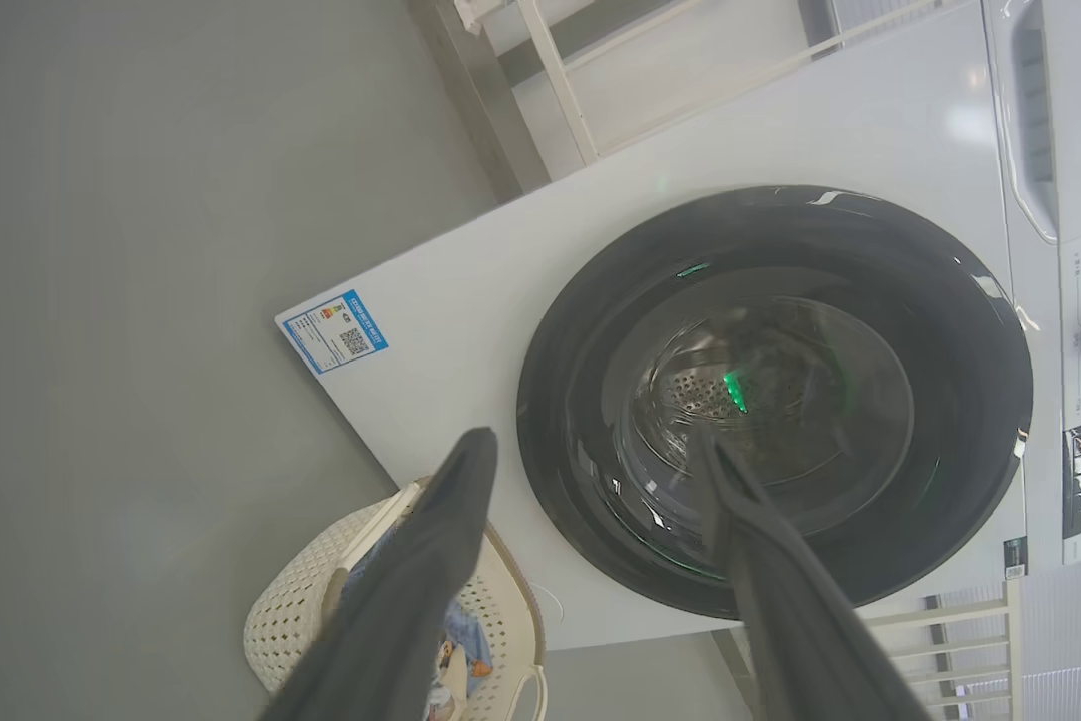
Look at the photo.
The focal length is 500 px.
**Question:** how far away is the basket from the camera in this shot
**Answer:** 41.9 centimeters

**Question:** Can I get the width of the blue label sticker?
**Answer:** 6.4 centimeters

